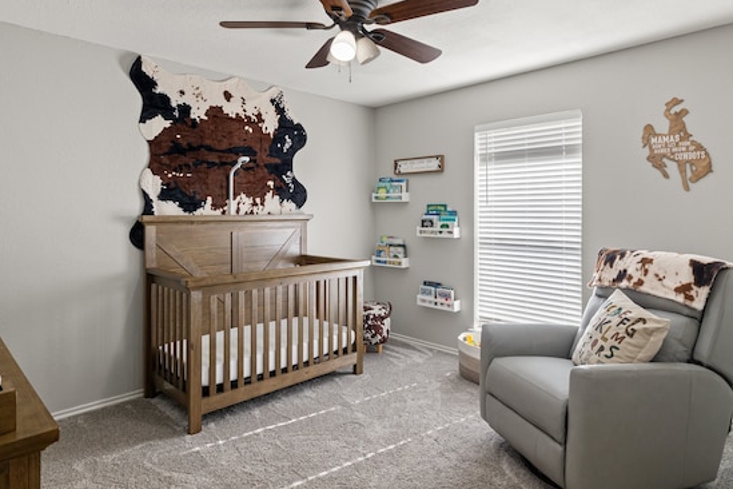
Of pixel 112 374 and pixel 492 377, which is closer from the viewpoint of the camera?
pixel 492 377

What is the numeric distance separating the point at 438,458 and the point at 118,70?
304cm

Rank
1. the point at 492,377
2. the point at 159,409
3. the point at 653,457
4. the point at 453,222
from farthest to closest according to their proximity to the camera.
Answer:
the point at 453,222 > the point at 159,409 > the point at 492,377 > the point at 653,457

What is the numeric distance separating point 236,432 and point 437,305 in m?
2.09

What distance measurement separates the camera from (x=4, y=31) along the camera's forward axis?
2432 mm

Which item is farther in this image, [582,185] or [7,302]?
[582,185]

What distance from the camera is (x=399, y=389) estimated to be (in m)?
3.23

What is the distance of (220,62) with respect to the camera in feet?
10.3

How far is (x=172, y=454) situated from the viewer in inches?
91.5

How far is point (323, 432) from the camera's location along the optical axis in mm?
2598

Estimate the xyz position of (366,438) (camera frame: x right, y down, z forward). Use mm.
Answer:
(-3, 1077, 2530)

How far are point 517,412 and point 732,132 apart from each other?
6.66 ft

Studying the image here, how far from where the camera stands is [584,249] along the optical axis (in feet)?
10.6

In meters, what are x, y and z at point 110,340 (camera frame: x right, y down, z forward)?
(-1.69, 0.63, 2.94)

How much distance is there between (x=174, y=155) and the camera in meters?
3.13

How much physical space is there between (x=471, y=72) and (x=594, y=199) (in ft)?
4.28

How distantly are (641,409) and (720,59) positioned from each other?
212 centimetres

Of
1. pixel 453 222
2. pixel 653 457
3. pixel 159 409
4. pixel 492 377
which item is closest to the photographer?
pixel 653 457

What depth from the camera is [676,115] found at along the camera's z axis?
2.79 meters

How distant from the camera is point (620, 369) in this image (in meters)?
1.89

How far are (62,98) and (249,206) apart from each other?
56.1 inches

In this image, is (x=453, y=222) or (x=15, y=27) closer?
(x=15, y=27)

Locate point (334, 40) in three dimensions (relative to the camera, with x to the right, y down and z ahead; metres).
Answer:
(-0.15, -0.92, 1.99)
